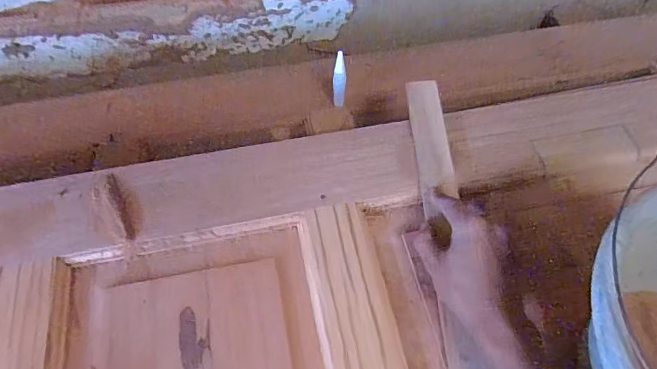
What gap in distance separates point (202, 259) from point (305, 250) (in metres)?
0.11

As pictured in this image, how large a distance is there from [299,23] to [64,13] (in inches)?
16.06

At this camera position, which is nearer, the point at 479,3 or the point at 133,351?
the point at 133,351

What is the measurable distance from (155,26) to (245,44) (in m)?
0.17

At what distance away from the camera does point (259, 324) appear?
424mm

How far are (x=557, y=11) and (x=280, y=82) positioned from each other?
1.997ft

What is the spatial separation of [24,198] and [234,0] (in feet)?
1.62

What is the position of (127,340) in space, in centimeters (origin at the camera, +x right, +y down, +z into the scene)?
(-18.7, 14.6, 41.6)

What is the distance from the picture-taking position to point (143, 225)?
1.525 ft

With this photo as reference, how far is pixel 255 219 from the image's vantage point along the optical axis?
47.8 cm

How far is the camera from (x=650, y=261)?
0.39 m

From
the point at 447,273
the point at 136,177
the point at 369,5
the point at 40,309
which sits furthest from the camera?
the point at 369,5

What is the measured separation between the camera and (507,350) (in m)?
0.34

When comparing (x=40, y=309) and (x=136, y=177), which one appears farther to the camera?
(x=136, y=177)

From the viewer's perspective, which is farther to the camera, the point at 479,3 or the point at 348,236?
the point at 479,3

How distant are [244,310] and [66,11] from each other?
25.41 inches

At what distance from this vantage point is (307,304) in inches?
16.93

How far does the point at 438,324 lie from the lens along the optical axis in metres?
0.41

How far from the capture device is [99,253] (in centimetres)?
45.3

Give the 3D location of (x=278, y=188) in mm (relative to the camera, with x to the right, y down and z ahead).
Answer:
(-55, 4, 493)

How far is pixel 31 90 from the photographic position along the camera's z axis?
0.89 m

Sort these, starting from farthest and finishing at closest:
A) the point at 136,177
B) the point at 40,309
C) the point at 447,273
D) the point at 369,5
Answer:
the point at 369,5 > the point at 136,177 > the point at 40,309 > the point at 447,273

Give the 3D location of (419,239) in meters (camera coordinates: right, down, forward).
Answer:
(0.088, 0.053, 0.430)
